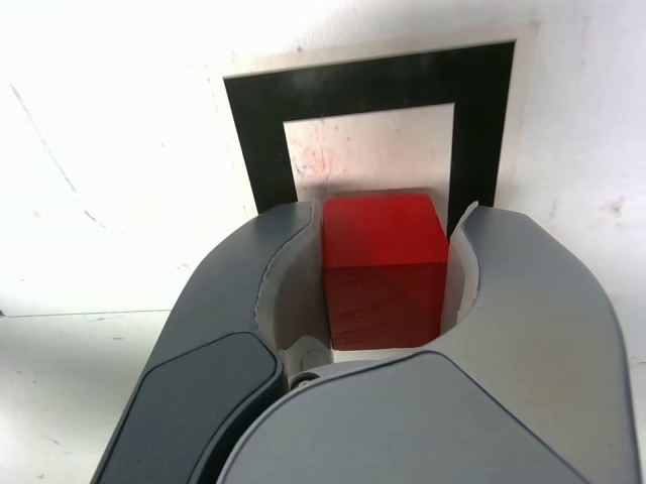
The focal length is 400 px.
Question: Quick check: how far is the red cube at [386, 264] from the spot at [496, 84]? Use a full sentence.
Answer: distance from the red cube at [386, 264] to the spot at [496, 84] is roughly 74 mm

Question: Where along the depth axis is the red cube at [386, 264], counting from the camera? Use a full sentence.
Answer: From the lens, the red cube at [386, 264] is about 118 mm away.

Question: What's the distance to the spot at [144, 299] from the camera position? Use a full sentence.
Answer: From the viewpoint of this photo, the spot at [144, 299] is 205 mm away.

